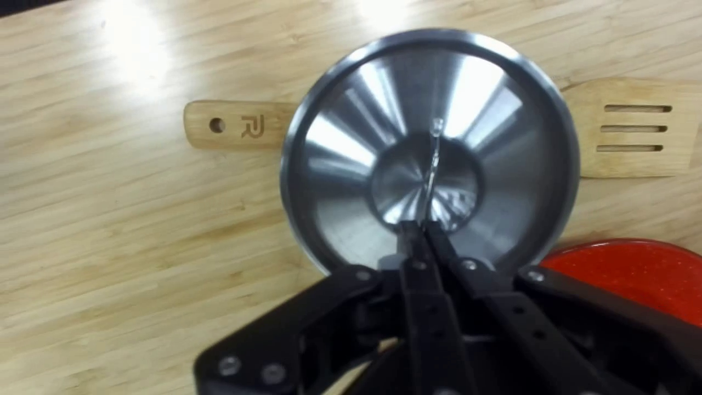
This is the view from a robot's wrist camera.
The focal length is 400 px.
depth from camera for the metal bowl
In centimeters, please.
18.4
